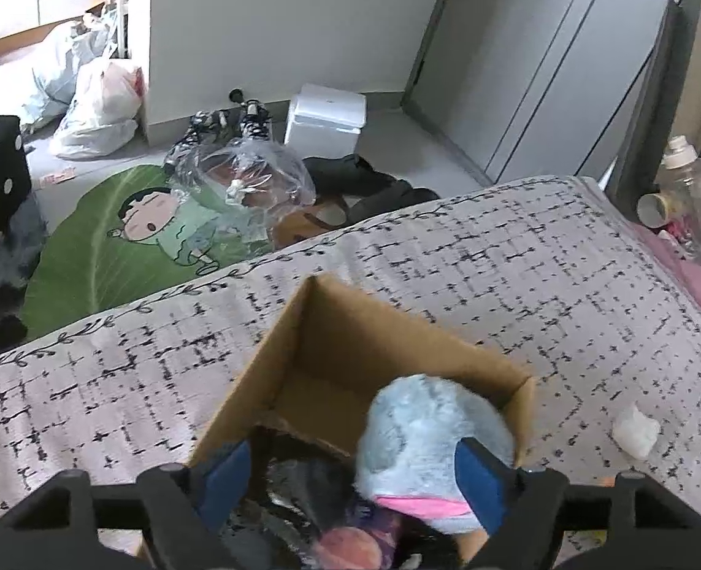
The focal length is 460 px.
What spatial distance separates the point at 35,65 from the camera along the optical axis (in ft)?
3.247

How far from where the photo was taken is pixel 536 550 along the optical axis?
0.062 meters

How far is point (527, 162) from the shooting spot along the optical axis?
123.6 cm

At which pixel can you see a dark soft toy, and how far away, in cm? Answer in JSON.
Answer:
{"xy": [308, 492], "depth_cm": 22.5}

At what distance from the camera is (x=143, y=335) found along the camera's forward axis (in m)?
0.307

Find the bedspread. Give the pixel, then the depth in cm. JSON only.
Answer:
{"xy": [482, 259], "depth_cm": 43.9}

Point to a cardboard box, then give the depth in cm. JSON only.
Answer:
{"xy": [421, 339], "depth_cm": 26.8}

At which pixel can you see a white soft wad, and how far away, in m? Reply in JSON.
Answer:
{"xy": [636, 431], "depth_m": 0.321}

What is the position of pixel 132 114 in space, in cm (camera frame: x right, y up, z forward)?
(-58.7, 47.8, 108.2)

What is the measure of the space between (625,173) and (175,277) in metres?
0.867

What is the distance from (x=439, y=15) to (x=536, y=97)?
0.462 metres

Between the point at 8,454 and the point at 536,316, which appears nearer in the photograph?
the point at 8,454

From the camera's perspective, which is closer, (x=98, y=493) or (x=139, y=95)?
(x=98, y=493)

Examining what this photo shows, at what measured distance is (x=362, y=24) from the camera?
1236 millimetres

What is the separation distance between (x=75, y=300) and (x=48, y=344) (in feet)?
2.010

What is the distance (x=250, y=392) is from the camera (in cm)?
23.5

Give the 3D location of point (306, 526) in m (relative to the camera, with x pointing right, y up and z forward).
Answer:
(-0.024, -0.129, 0.220)

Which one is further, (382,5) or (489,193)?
(382,5)

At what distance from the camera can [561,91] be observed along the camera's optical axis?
42.03 inches

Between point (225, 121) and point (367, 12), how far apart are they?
550mm

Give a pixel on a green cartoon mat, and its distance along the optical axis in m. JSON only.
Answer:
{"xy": [127, 247], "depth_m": 0.919}

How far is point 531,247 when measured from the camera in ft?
1.535

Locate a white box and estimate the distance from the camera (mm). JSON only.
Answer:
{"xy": [326, 118], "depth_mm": 1169}
